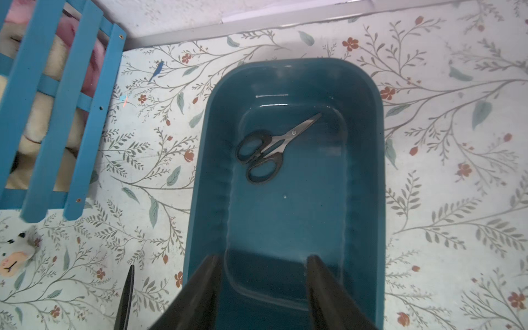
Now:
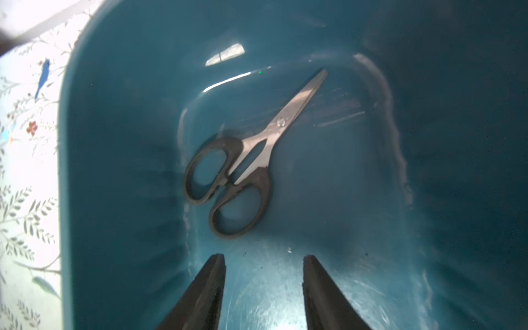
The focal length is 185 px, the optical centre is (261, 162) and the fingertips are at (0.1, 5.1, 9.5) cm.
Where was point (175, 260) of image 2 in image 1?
[225, 188]
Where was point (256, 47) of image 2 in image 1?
[289, 94]
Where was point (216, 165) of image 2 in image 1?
[254, 146]
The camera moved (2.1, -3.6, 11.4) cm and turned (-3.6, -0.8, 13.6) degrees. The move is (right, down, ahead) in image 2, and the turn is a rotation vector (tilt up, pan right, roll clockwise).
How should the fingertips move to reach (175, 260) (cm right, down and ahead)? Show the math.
Match in image 1: (225, 188)
Lens distortion: small
Without the rotation = (225, 188) rotated by (3.6, 0.8, -13.6) degrees = (234, 184)
Disparity in y = 184 - 260 = -76 px
Pixels from centre = 184 - 162 = 22 px
Depth = (focal length * move down - pixels from centre * move ahead) / disparity = (185 * (-3.6) - 22 * 11.4) / (-76) = (-666 - 250.8) / (-76) = -916.8 / (-76) = 12.1 cm
Right of the camera ≈ -5.6 cm
Down from the camera ≈ 6.0 cm
Offset = (right, down, depth) - fingertips = (-5.6, 6.0, 12.1) - (0.1, 5.1, 9.5) = (-5.7, 0.9, 2.6) cm
Between the fingers? no
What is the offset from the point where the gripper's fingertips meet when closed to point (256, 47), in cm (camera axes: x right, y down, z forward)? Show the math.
Match in image 1: (289, 94)
Lens distortion: small
Without the rotation = (289, 94) rotated by (3.6, 0.8, -13.6) degrees = (274, 75)
Disparity in y = 75 - 47 = 28 px
Pixels from centre = 75 - 162 = -87 px
Depth = (focal length * move down - pixels from centre * move ahead) / disparity = (185 * (-3.6) - (-87) * 11.4) / 28 = (-666 - (-991.8)) / 28 = 325.8 / 28 = 11.6 cm
Right of the camera ≈ -0.3 cm
Down from the camera ≈ -6.7 cm
Offset = (right, down, depth) - fingertips = (-0.3, -6.7, 11.6) - (0.1, 5.1, 9.5) = (-0.4, -11.8, 2.1) cm
Between the fingers? no
